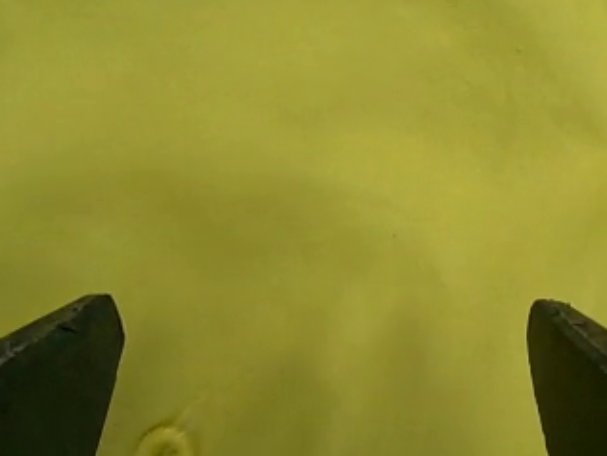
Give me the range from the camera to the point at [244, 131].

20.2 centimetres

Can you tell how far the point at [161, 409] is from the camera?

21.5 centimetres

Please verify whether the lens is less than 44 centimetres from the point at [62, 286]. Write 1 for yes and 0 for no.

1

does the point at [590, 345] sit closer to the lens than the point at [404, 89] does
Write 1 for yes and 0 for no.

1

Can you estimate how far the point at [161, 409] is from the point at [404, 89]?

11.4 centimetres

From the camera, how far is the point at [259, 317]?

21.4 centimetres

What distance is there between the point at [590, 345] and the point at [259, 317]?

11.6 centimetres

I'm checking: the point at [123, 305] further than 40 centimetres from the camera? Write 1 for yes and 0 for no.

0

